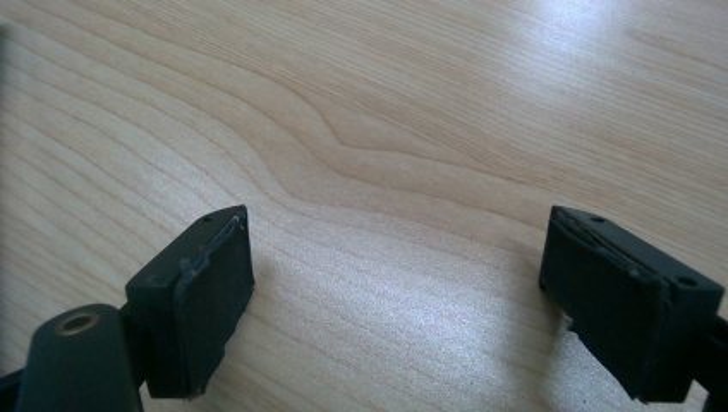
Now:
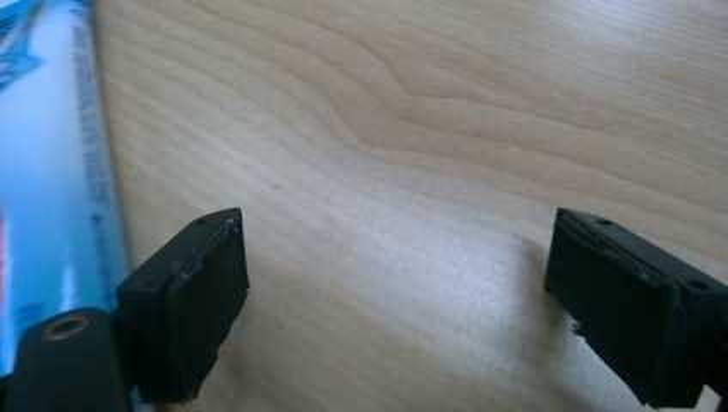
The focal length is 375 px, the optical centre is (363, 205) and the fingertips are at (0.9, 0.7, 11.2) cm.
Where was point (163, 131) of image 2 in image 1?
[64, 180]
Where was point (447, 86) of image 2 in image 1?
[382, 138]
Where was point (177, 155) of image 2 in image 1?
[77, 208]
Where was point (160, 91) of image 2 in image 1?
[67, 135]
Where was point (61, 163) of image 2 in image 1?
out of view
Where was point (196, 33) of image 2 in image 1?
[117, 74]
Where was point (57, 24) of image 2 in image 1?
out of view
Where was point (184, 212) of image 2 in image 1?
[77, 275]
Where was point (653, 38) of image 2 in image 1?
[581, 97]
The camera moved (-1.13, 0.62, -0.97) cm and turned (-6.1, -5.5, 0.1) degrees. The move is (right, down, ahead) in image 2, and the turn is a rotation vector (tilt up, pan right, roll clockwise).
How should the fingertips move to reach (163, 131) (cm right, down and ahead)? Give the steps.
In image 1: (64, 180)
Lens distortion: small
Without the rotation = (64, 180) rotated by (6.1, 5.5, -0.1) degrees = (116, 143)
Shift in x = 116 - 163 = -47 px
Pixels from centre = 116 - 363 = -247 px
Depth = (focal length · move right - pixels from centre · move ahead) / shift = (375 · (-1.13) - (-247) · (-0.97)) / (-47) = (-423.75 - 239.59) / (-47) = -663.34 / (-47) = 14.1 cm
Right of the camera = (x - centre x) · depth / focal length = (163 - 363) · 14.1 / 375 = -7.5 cm
Down from the camera = (y - centre y) · depth / focal length = (131 - 205) · 14.1 / 375 = -2.8 cm
Offset = (right, down, depth) - fingertips = (-7.5, -2.8, 14.1) - (0.9, 0.7, 11.2) = (-8.4, -3.5, 2.9) cm
Between the fingers? no
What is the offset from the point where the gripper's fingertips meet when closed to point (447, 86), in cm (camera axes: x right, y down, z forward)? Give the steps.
In image 1: (382, 138)
Lens distortion: small
Without the rotation = (382, 138) rotated by (6.1, 5.5, -0.1) degrees = (419, 95)
Shift in x = 419 - 447 = -28 px
Pixels from centre = 419 - 363 = 56 px
Depth = (focal length · move right - pixels from centre · move ahead) / shift = (375 · (-1.13) - 56 · (-0.97)) / (-28) = (-423.75 - (-54.32)) / (-28) = -369.43 / (-28) = 13.2 cm
Right of the camera = (x - centre x) · depth / focal length = (447 - 363) · 13.2 / 375 = 3.0 cm
Down from the camera = (y - centre y) · depth / focal length = (86 - 205) · 13.2 / 375 = -4.2 cm
Offset = (right, down, depth) - fingertips = (3.0, -4.2, 13.2) - (0.9, 0.7, 11.2) = (2.1, -4.9, 2.0) cm
Between the fingers? no
